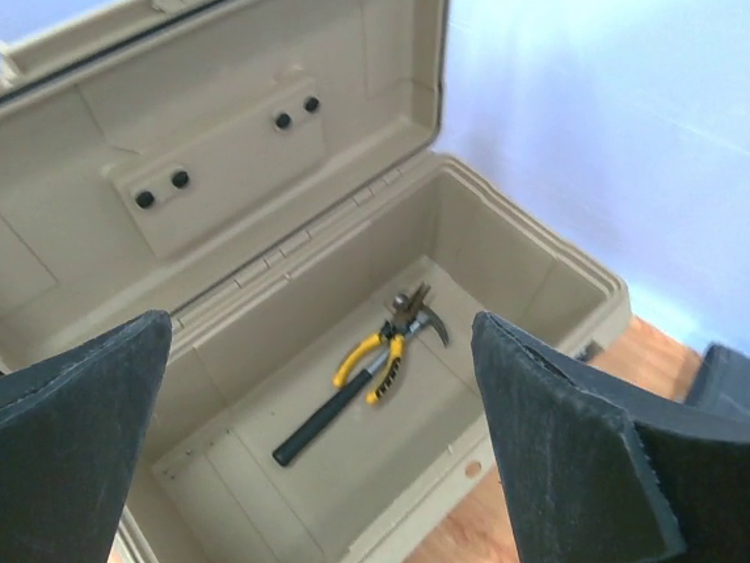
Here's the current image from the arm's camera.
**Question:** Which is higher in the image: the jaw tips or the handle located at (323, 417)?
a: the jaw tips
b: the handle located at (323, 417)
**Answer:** a

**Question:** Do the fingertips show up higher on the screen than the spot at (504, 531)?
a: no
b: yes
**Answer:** b

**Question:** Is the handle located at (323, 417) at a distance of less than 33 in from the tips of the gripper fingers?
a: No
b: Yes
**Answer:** b

